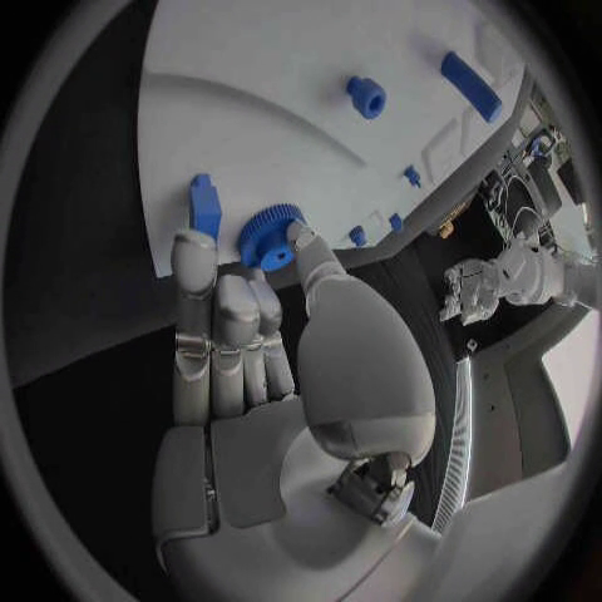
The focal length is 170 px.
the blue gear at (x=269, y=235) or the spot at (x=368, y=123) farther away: the blue gear at (x=269, y=235)
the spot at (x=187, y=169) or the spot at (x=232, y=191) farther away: the spot at (x=232, y=191)
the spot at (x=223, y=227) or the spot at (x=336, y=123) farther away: the spot at (x=223, y=227)
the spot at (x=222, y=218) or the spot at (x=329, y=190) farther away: the spot at (x=329, y=190)
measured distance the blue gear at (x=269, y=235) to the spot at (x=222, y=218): 0.039 m
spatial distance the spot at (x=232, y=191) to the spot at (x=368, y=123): 0.087 m
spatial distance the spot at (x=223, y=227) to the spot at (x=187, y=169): 0.047 m
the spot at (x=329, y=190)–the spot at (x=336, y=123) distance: 0.062 m
